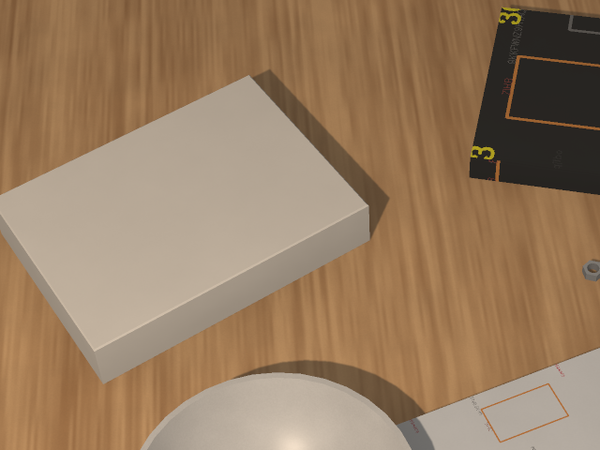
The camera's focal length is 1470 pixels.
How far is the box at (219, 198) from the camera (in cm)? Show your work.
True size ~ 16.8 cm
Edges: (43, 293), (315, 147)
Size in pixels = sqrt((315 - 43)**2 + (293 - 147)**2) = 309 px
Distance = focal length * true size / size in pixels = 1470 * 16.8 / 309 = 79.9 cm
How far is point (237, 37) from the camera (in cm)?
92.1
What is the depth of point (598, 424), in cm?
71.3
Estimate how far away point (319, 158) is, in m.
0.809
